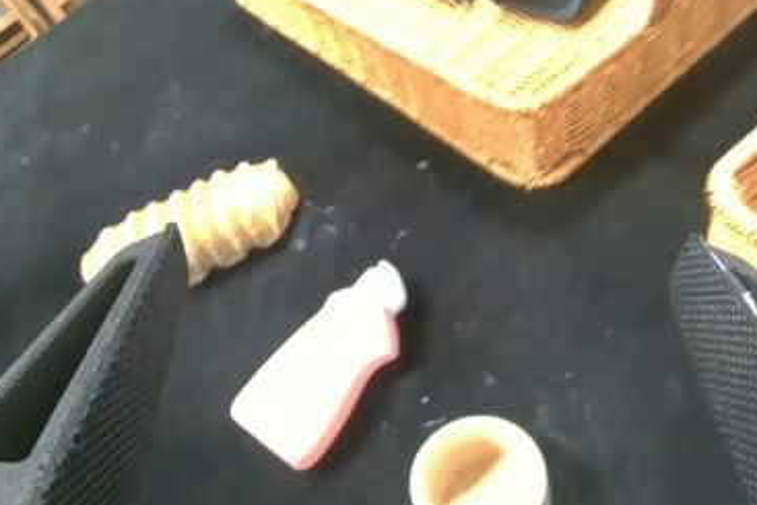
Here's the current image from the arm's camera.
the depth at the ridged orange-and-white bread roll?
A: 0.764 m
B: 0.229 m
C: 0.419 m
C
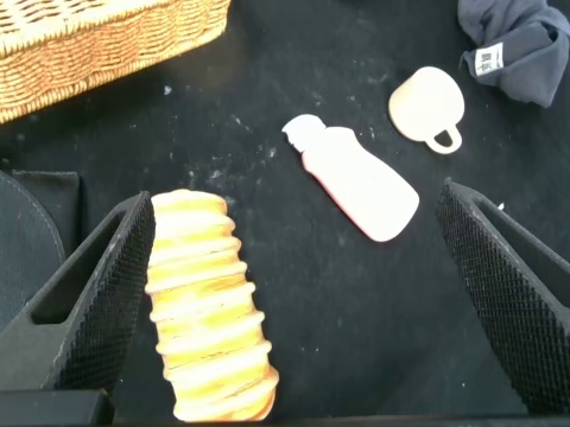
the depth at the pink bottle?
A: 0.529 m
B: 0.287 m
B
